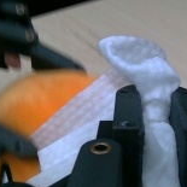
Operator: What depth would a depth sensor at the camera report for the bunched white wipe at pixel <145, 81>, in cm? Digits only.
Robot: 10.9
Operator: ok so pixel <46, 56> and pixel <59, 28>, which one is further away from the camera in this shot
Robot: pixel <59, 28>
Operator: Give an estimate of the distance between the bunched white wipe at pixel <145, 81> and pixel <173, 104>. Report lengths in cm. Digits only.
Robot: 2.0
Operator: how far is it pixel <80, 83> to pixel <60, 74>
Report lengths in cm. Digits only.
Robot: 1.4
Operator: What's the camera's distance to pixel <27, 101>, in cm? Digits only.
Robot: 15.2
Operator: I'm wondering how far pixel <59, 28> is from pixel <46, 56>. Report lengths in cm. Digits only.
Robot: 33.2
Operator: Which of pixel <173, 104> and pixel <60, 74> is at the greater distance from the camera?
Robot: pixel <60, 74>
